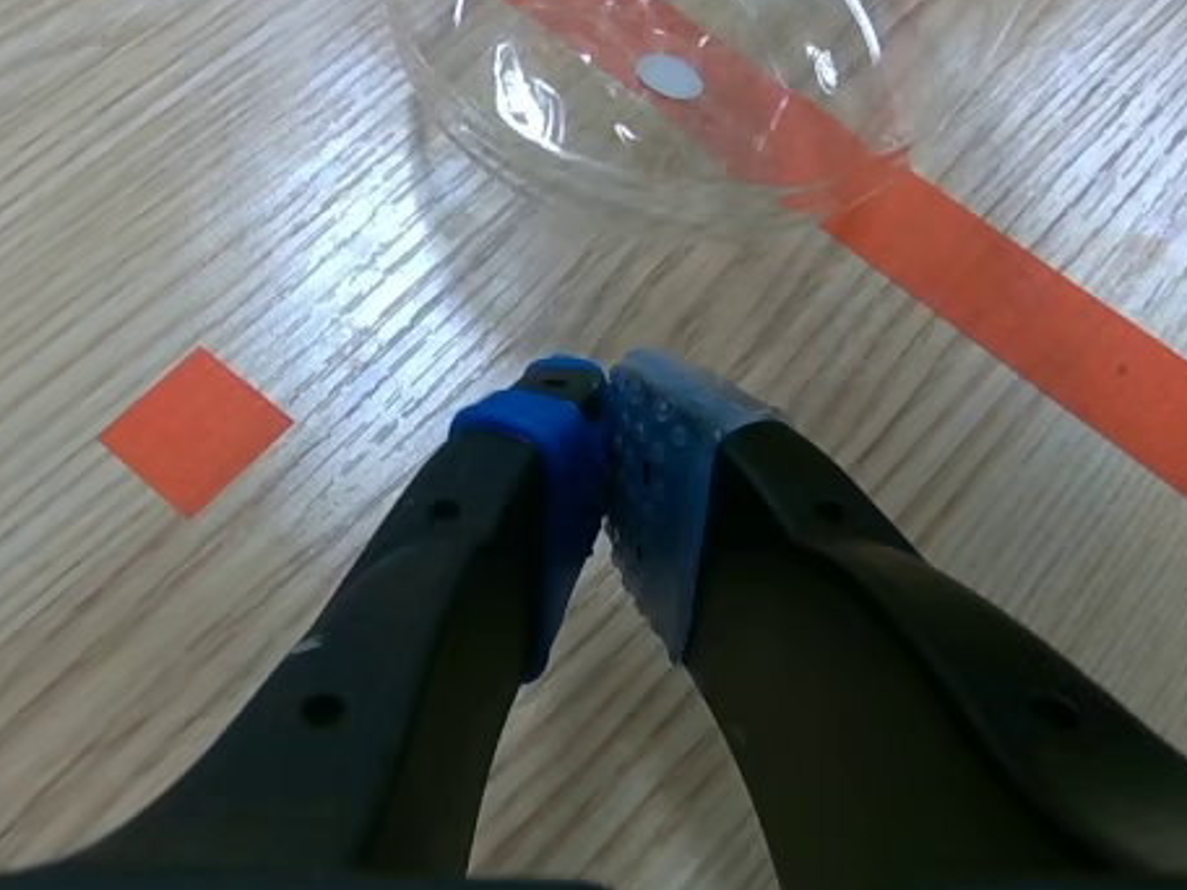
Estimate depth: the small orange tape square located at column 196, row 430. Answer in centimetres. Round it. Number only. 15
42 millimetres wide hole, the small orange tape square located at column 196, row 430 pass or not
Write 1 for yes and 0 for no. 1
